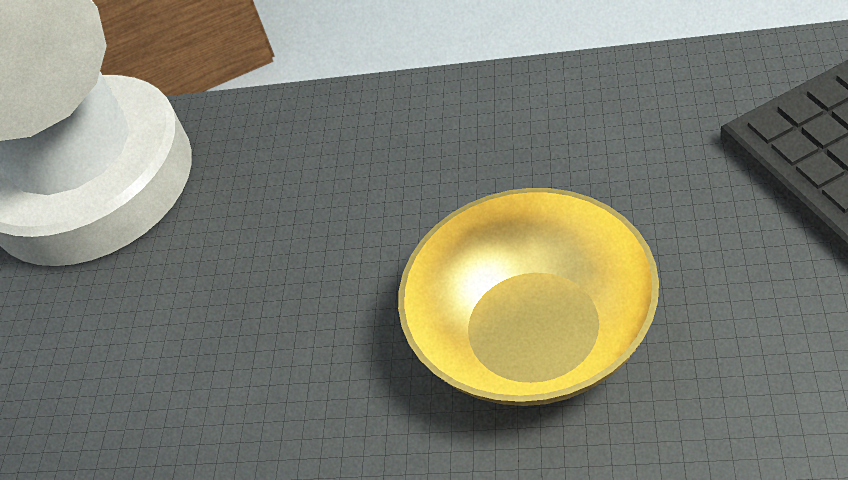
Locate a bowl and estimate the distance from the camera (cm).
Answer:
(528,296), 51.3 cm

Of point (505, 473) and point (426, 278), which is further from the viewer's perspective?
point (426, 278)

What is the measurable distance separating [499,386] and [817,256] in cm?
16.9

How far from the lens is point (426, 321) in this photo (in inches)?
19.51

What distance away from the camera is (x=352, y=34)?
1.684 m

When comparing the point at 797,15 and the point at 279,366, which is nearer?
the point at 279,366

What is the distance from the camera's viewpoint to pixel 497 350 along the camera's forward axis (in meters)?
0.497

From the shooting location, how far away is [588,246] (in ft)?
1.673

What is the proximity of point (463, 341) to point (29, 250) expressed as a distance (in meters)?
0.256

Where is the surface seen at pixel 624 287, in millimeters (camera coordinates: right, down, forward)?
(95, 23, 492)

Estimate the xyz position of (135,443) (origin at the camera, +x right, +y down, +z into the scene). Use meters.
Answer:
(-0.142, 0.100, 0.507)

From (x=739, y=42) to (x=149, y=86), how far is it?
350 mm

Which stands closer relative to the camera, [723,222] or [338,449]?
[338,449]

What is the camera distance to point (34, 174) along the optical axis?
56.5 cm

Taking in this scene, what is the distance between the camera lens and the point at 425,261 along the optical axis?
0.506 metres

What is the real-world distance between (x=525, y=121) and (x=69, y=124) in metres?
0.251

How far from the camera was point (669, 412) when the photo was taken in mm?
465

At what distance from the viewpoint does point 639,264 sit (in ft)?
1.584
